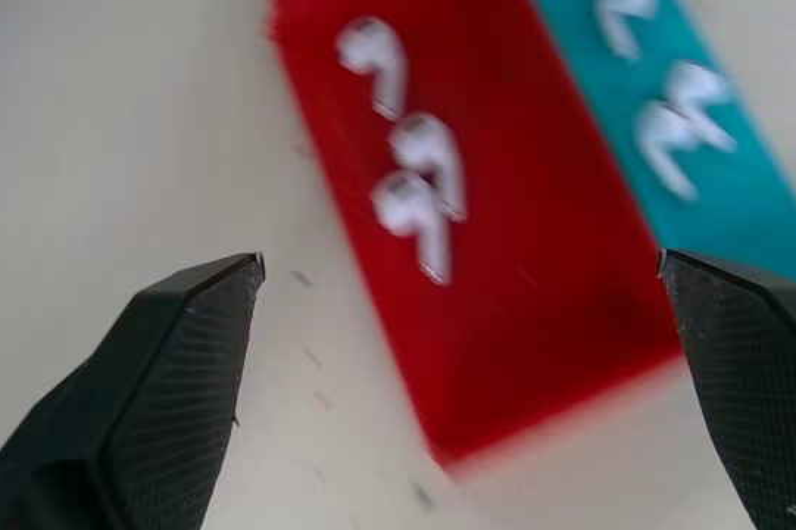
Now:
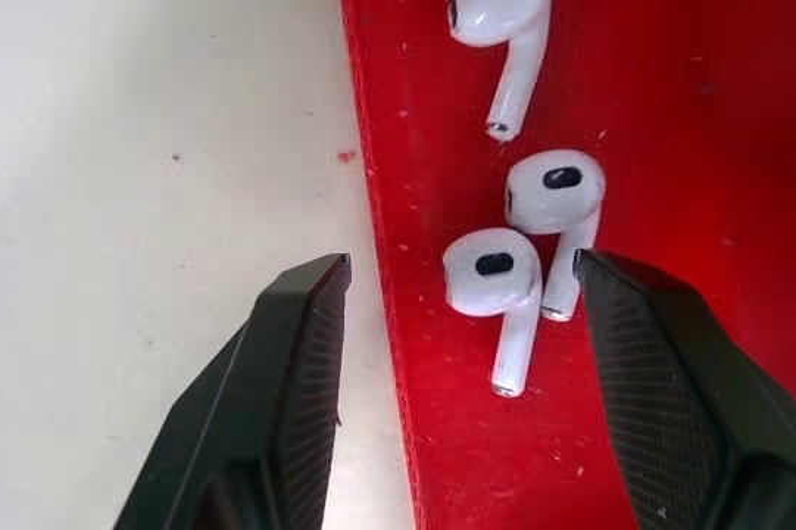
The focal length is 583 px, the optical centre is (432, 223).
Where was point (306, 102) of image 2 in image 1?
[274, 144]
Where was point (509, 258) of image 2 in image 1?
[409, 185]
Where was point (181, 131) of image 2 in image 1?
[201, 178]
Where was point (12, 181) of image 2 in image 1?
[98, 231]
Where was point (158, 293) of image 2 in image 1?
hidden
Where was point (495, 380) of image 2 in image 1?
[425, 272]
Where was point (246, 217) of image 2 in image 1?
[248, 219]
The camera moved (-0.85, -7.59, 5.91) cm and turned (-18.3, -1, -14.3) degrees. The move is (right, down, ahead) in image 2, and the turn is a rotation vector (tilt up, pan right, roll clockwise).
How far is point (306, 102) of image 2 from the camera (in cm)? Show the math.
Same point in image 1: (274, 144)
Lens distortion: small
With the camera's turn undone = (274, 144) rotated by (18.3, 1, 14.3) degrees = (320, -100)
Shift in y = -100 - 102 = -202 px
Pixels from centre = -100 - 223 = -323 px
Depth = (focal length * move down - pixels from centre * move ahead) / shift = (583 * (-7.59) - (-323) * 5.91) / (-202) = (-4424.97 - (-1908.93)) / (-202) = -2516.04 / (-202) = 12.5 cm
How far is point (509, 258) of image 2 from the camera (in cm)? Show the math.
Same point in image 1: (409, 185)
Lens distortion: small
With the camera's turn undone = (409, 185) rotated by (18.3, 1, 14.3) degrees = (453, -14)
Shift in y = -14 - 258 = -272 px
Pixels from centre = -14 - 223 = -237 px
Depth = (focal length * move down - pixels from centre * move ahead) / shift = (583 * (-7.59) - (-237) * 5.91) / (-272) = (-4424.97 - (-1400.67)) / (-272) = -3024.3 / (-272) = 11.1 cm
